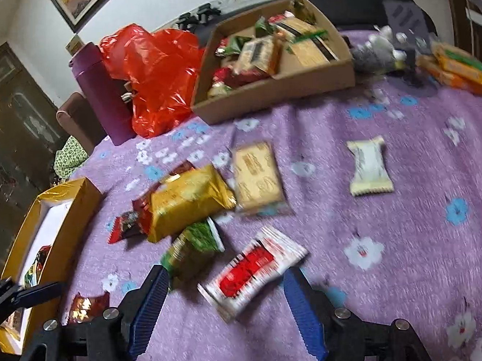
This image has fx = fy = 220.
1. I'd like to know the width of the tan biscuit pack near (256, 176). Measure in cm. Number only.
4.0
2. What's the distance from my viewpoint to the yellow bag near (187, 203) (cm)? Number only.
18.0
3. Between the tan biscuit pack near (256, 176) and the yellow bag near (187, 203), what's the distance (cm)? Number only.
6.2
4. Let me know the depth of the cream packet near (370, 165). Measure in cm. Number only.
14.0
